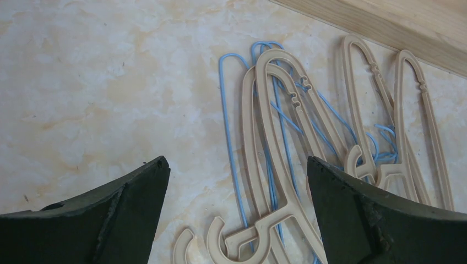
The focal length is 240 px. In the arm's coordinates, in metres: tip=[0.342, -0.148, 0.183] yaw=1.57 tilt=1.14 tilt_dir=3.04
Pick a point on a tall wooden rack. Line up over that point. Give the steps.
Tall wooden rack: at (396, 22)
Spot straight below the gripper: (210, 179)
Gap right in the picture ≈ 0.288 m
Gap up in the picture ≈ 0.250 m
Picture right, in the arm's axes = (cos(yaw), sin(yaw)) = (cos(1.57), sin(1.57)) = (0.001, 1.000)
Picture up, in the arm's axes = (-sin(yaw), cos(yaw)) = (-1.000, 0.001)
Move = gap right · picture right + gap up · picture up = 0.288 · (0.001, 1.000) + 0.250 · (-1.000, 0.001) = (-0.250, 0.288) m
Target = tip + move = (0.342, -0.148) + (-0.250, 0.288) = (0.092, 0.140) m
Length of the move = √((-0.250)² + 0.288²) = 0.381 m
Lined up already (within 0.02 m)? 0.381 ≥ 0.02, so no
